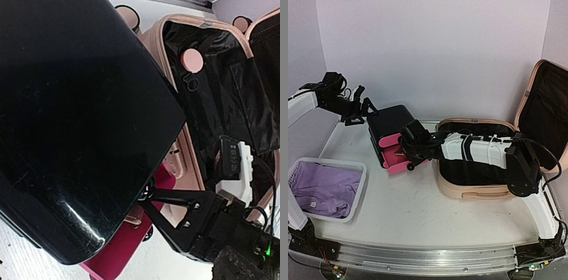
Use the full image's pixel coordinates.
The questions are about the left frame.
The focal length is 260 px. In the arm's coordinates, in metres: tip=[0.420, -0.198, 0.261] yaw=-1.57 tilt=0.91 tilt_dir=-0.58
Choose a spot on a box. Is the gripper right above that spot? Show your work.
Box: at (24, 90)
Where the gripper would land: (37, 240)
Gap right in the image ≈ -0.019 m
Gap up in the image ≈ 0.092 m
Image right, in the arm's axes = (cos(yaw), sin(yaw)) = (cos(-1.57), sin(-1.57)) = (0.001, -1.000)
Image up, in the arm's axes = (-sin(yaw), cos(yaw)) = (1.000, 0.001)
Move = gap right × image right + gap up × image up = -0.019 × (0.001, -1.000) + 0.092 × (1.000, 0.001) = (0.092, 0.019) m
Target = tip + move = (0.420, -0.198) + (0.092, 0.019) = (0.512, -0.179) m
Distance to move = √(0.092² + 0.019²) = 0.094 m
Lined up (within 0.02 m)? 0.094 ≥ 0.02, so no
